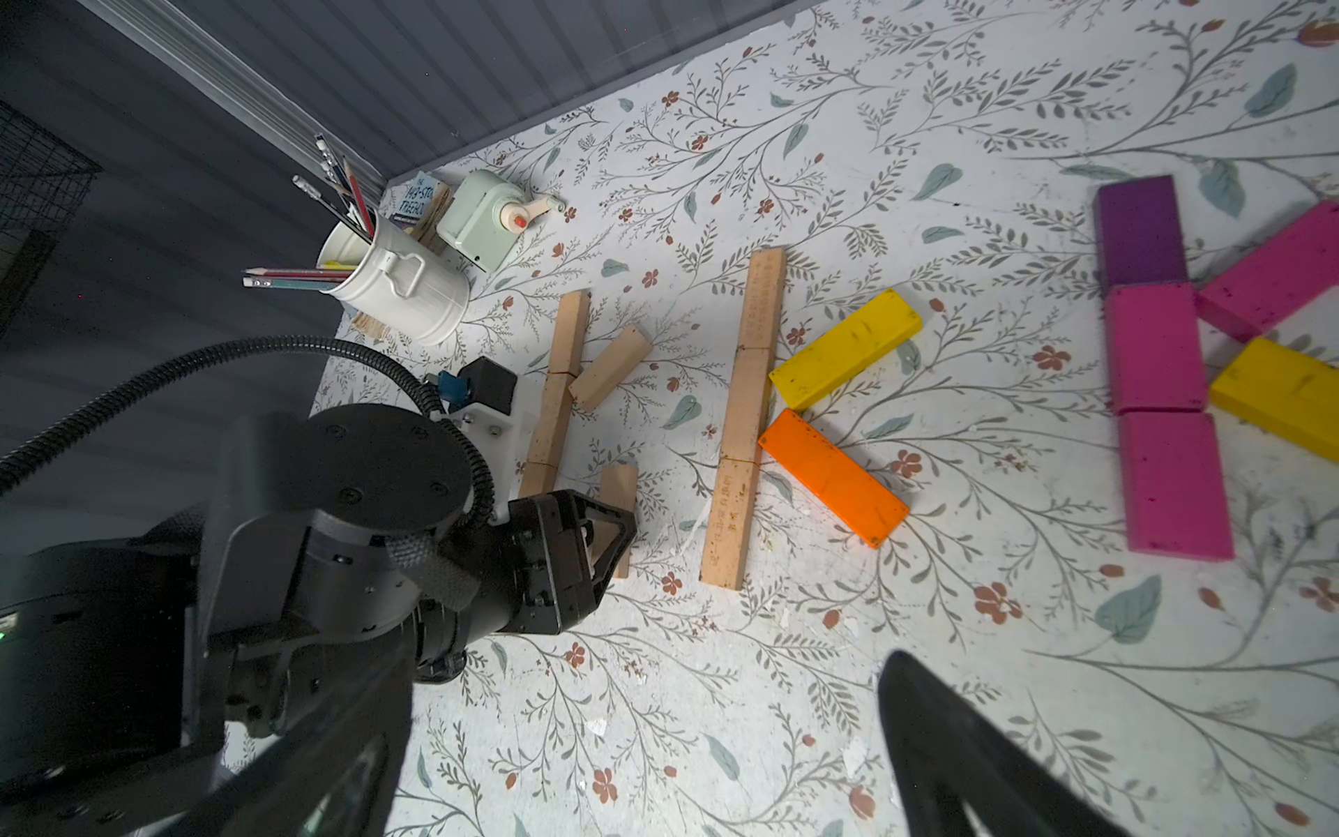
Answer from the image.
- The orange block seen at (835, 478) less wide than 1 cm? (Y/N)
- N
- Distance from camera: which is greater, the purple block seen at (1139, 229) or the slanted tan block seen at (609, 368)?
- the slanted tan block
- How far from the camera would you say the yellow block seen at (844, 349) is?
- 30.0 cm
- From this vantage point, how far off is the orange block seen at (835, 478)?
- 27.9 cm
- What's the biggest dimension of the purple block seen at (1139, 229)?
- 5.8 cm
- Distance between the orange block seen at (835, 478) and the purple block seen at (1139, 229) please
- 19.5 cm
